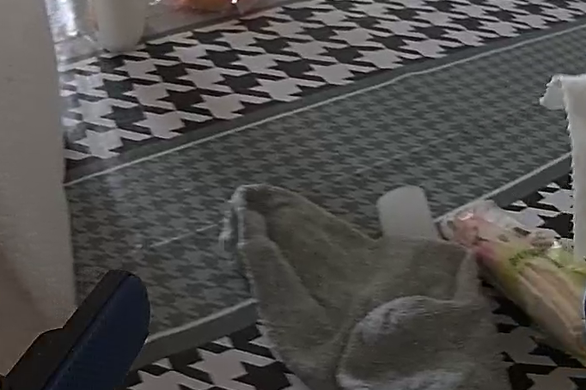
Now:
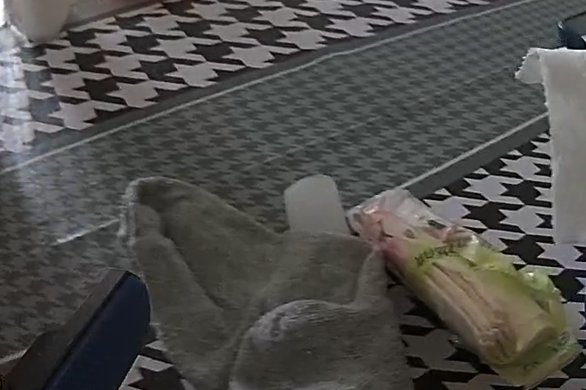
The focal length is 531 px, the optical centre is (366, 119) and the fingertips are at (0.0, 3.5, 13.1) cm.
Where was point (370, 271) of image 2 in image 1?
[468, 271]
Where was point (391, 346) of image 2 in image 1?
[490, 338]
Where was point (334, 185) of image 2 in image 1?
[423, 195]
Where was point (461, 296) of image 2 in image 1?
[553, 292]
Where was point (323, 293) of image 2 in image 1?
[424, 291]
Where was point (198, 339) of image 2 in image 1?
[304, 335]
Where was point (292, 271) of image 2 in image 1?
[395, 271]
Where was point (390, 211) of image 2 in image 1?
[482, 218]
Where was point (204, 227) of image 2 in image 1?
[305, 232]
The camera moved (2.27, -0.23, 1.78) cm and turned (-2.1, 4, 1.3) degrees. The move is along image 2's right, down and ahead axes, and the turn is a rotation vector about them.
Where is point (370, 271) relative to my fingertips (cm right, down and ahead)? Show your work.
In image 1: (468, 271)
Lens distortion: too large to triangulate
Depth by eye ~ 16.4 cm
Right of the camera = (x - centre x) * depth / focal length = (370 - 366) * 16.4 / 531 = 0.1 cm
Down from the camera = (y - centre y) * depth / focal length = (271 - 119) * 16.4 / 531 = 4.7 cm
Offset = (right, down, depth) - fingertips = (0.1, 4.7, 16.4) - (0.0, 3.5, 13.1) = (0.1, 1.2, 3.3) cm
Would the fingertips close on that exact spot? no
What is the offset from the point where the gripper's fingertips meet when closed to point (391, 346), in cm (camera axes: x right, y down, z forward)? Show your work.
In image 1: (490, 338)
Lens distortion: too large to triangulate
Depth by eye ~ 14.5 cm
Right of the camera ~ 0.7 cm
Down from the camera ~ 6.6 cm
Offset = (right, down, depth) - fingertips = (0.7, 6.6, 14.5) - (0.0, 3.5, 13.1) = (0.7, 3.1, 1.4) cm
Would the fingertips close on that exact spot? no
